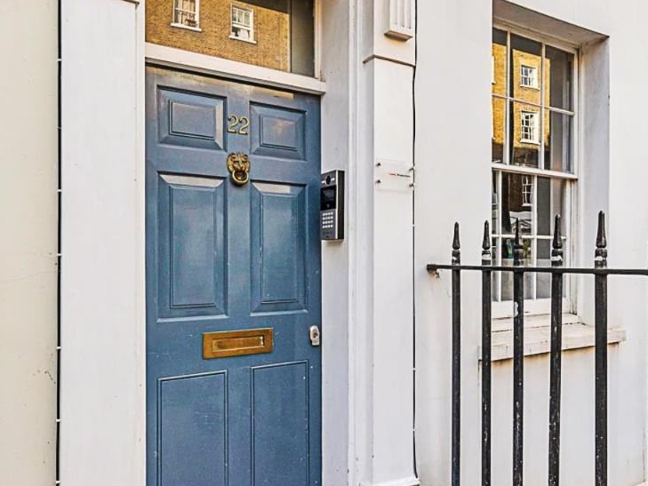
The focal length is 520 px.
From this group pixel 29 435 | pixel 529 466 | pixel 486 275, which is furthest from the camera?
pixel 529 466

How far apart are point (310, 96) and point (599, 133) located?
6.22 feet

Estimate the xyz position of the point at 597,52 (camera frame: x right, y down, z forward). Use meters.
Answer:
(1.69, -1.17, 3.36)

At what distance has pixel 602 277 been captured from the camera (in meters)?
1.76

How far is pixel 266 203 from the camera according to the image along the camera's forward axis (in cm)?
241

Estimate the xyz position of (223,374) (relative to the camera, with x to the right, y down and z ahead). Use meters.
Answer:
(-0.44, 0.58, 2.27)

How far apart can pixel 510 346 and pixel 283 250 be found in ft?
4.10

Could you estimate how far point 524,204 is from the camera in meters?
3.13

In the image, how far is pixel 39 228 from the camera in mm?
1713

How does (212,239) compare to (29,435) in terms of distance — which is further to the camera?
(212,239)

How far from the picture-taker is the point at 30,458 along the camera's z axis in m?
1.67

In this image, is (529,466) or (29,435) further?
(529,466)

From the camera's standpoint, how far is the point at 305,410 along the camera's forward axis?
2.49 m

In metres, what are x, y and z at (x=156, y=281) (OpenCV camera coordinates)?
(-0.69, 0.16, 2.12)

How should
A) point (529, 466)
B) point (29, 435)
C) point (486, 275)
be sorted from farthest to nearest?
point (529, 466), point (486, 275), point (29, 435)

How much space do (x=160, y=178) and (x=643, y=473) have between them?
11.1 feet

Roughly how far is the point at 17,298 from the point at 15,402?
0.34 metres

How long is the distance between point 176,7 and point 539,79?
7.17ft

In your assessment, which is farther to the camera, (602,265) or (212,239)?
(212,239)

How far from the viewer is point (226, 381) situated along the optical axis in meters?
2.28

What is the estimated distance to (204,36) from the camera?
228 cm

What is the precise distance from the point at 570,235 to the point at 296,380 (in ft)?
6.59

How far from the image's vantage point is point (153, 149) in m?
2.12
